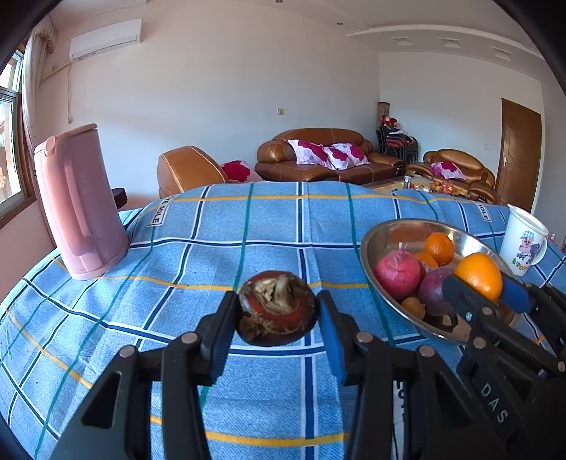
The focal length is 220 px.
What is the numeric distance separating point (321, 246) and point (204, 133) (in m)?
2.36

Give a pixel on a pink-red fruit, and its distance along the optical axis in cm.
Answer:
[398, 276], 18.3 cm

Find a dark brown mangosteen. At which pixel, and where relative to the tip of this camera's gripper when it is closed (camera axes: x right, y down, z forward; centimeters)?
(278, 311), offset (0.1, -0.1, -3.0)

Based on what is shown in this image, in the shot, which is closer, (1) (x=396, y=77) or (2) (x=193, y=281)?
(2) (x=193, y=281)

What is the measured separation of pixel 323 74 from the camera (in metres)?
2.56

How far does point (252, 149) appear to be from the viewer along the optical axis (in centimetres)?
251.5

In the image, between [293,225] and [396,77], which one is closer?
[293,225]

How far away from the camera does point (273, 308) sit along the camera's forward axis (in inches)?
3.99

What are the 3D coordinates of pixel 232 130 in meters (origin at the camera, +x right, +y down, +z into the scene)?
(-0.521, -1.312, 2.278)

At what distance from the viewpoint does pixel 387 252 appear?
10.55 inches

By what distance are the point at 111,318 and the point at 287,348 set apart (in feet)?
0.66

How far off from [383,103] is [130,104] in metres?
4.41

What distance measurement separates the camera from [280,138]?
2.50 m

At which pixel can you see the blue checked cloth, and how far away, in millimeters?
[248, 230], 314 millimeters

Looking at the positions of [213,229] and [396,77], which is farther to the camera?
[396,77]

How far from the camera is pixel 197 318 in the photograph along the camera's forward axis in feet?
0.65

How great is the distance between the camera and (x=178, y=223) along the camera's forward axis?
1.045 feet

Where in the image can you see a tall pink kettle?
(80, 202)

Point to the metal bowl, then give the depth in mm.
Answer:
(375,269), 210 mm

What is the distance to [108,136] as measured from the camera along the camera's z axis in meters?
1.51

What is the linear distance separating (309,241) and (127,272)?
26.8 centimetres

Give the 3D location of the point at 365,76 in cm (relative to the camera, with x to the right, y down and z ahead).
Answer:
(168.7, -315.6, 297.5)

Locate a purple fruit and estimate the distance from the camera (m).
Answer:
[433, 294], 0.160 m
